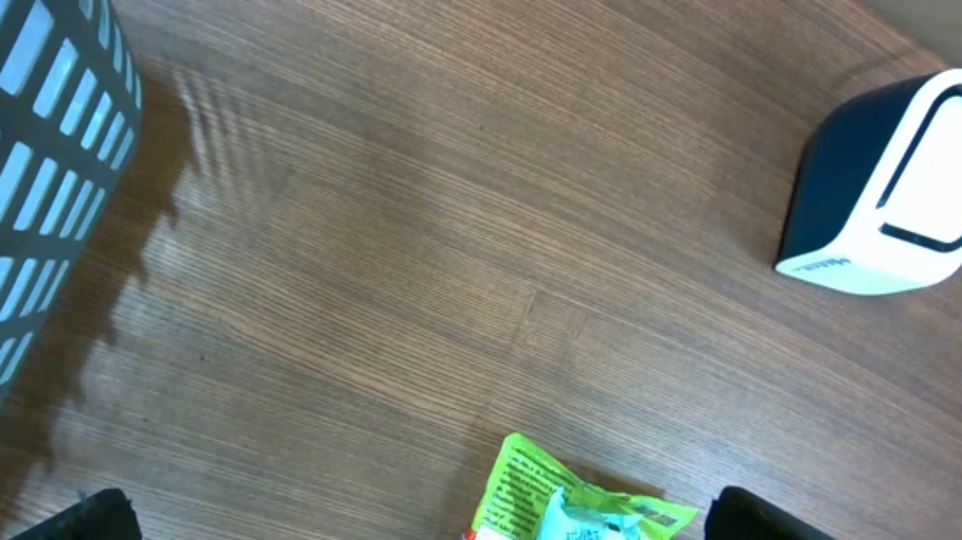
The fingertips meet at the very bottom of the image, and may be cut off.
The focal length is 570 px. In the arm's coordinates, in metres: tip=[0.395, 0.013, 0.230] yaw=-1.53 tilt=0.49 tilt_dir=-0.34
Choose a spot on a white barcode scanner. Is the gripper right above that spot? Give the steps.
White barcode scanner: pixel (883, 229)
Where the gripper would land: (343, 372)
Gap right in the image ≈ 0.304 m
Gap up in the image ≈ 0.086 m
Image right, in the arm's axes = (cos(yaw), sin(yaw)) = (cos(-1.53), sin(-1.53)) = (0.041, -0.999)
Image up, in the arm's axes = (-sin(yaw), cos(yaw)) = (0.999, 0.041)
Move = gap right × image right + gap up × image up = 0.304 × (0.041, -0.999) + 0.086 × (0.999, 0.041) = (0.098, -0.300) m
New position = tip + move = (0.395, 0.013) + (0.098, -0.300) = (0.493, -0.287) m
Length of the move = √(0.098² + (-0.300)²) = 0.316 m
Lined up (within 0.02 m)? 0.316 ≥ 0.02, so no
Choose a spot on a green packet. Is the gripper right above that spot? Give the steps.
Green packet: pixel (526, 474)
Where the gripper would land: (343, 372)
Gap right in the image ≈ 0.106 m
Gap up in the image ≈ -0.058 m
Image right, in the arm's axes = (cos(yaw), sin(yaw)) = (cos(-1.53), sin(-1.53)) = (0.041, -0.999)
Image up, in the arm's axes = (-sin(yaw), cos(yaw)) = (0.999, 0.041)
Move = gap right × image right + gap up × image up = 0.106 × (0.041, -0.999) + (-0.058) × (0.999, 0.041) = (-0.054, -0.108) m
New position = tip + move = (0.395, 0.013) + (-0.054, -0.108) = (0.341, -0.095) m
Length of the move = √((-0.054)² + (-0.108)²) = 0.121 m
Lined up (within 0.02 m)? 0.121 ≥ 0.02, so no
